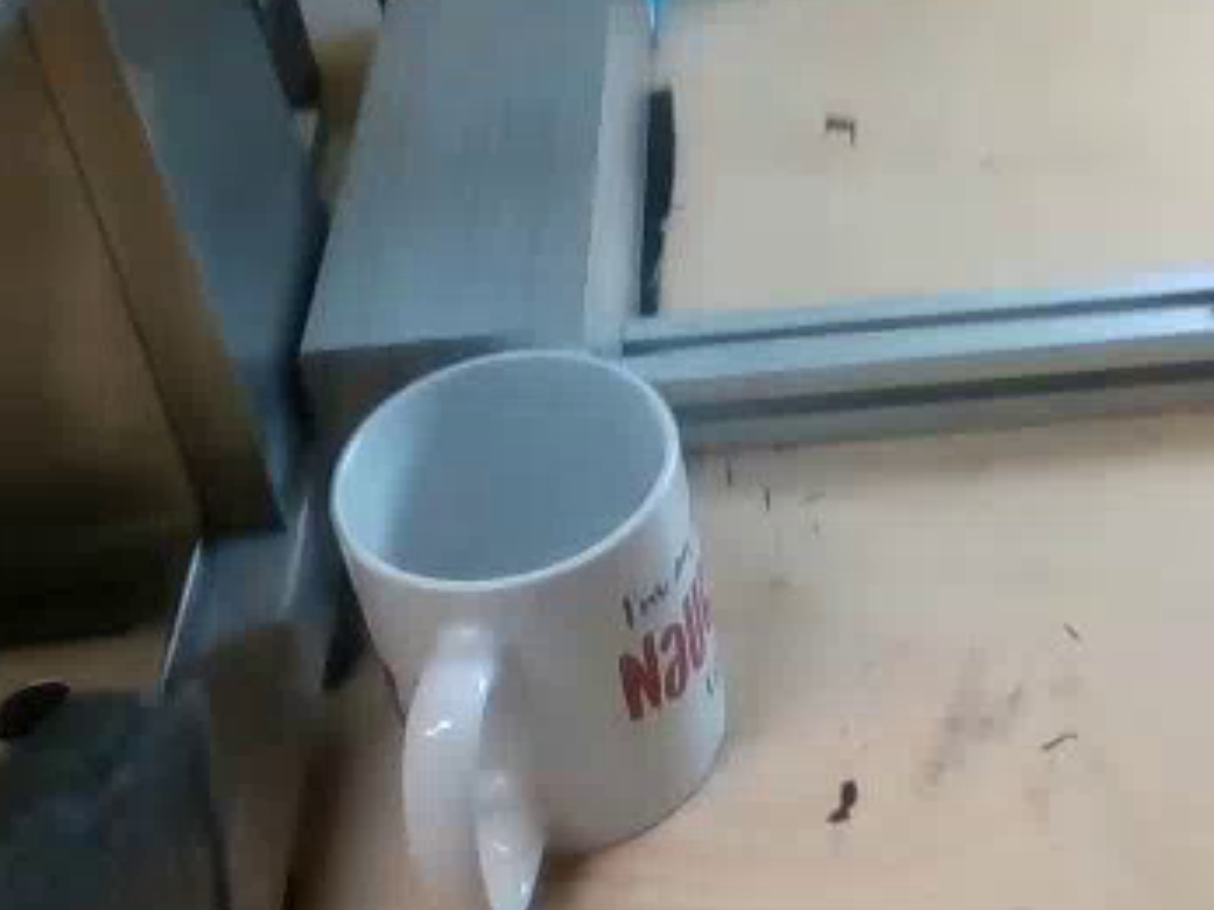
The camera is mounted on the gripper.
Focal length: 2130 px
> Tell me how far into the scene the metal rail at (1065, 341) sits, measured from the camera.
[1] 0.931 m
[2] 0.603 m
2
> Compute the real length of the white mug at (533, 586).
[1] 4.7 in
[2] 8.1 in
1
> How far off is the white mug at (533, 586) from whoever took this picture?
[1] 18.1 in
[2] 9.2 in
1
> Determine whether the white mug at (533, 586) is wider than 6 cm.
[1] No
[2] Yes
2
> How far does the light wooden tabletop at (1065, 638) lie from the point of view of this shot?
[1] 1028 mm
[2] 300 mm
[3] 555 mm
3
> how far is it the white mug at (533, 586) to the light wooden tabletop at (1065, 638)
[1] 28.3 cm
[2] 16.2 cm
2
